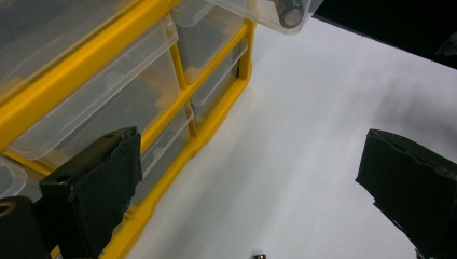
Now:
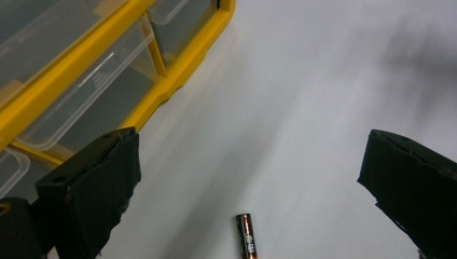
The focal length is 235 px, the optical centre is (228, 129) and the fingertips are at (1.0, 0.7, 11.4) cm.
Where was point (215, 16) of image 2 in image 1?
[235, 84]
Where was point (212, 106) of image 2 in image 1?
[233, 159]
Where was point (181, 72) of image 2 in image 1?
[208, 132]
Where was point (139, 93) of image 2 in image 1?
[176, 151]
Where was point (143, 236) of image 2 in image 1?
out of view
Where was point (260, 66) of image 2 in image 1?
[272, 124]
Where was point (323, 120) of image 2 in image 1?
[326, 172]
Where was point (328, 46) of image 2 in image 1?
[329, 107]
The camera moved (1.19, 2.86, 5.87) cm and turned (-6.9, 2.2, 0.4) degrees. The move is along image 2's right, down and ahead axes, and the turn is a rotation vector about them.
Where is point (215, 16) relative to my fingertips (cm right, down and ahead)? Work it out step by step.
In image 1: (235, 84)
Lens distortion: small
Without the rotation = (235, 84) rotated by (6.9, -2.2, -0.4) degrees = (226, 54)
Disparity in y = 54 − 16 = 38 px
Pixels from centre = 54 − 129 = -75 px
Depth = (focal length × move down − pixels from centre × move ahead) / disparity = (235 × 2.86 − (-75) × 5.87) / 38 = (672.1 − (-440.25)) / 38 = 1112.35 / 38 = 29.3 cm
Right of the camera ≈ -1.7 cm
Down from the camera ≈ -14.2 cm
From the fingertips = (right, down, depth) − fingertips = (-1.7, -14.2, 29.3) − (1.0, 0.7, 11.4) = (-2.7, -14.9, 17.9) cm
If I closed now, would that point be between the fingertips? no
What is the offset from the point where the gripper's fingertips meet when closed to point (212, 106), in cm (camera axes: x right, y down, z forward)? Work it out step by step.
In image 1: (233, 159)
Lens distortion: small
Without the rotation = (233, 159) rotated by (6.9, -2.2, -0.4) degrees = (224, 131)
Disparity in y = 131 − 106 = 25 px
Pixels from centre = 131 − 129 = 2 px
Depth = (focal length × move down − pixels from centre × move ahead) / disparity = (235 × 2.86 − 2 × 5.87) / 25 = (672.1 − 11.74) / 25 = 660.36 / 25 = 26.4 cm
Right of the camera = (x − centre x) × depth / focal length = (212 − 228) × 26.4 / 235 = -1.8 cm
Down from the camera = (y − centre y) × depth / focal length = (106 − 129) × 26.4 / 235 = -2.6 cm
From the fingertips = (right, down, depth) − fingertips = (-1.8, -2.6, 26.4) − (1.0, 0.7, 11.4) = (-2.8, -3.3, 15.0) cm
If I closed now, would that point be between the fingertips? no
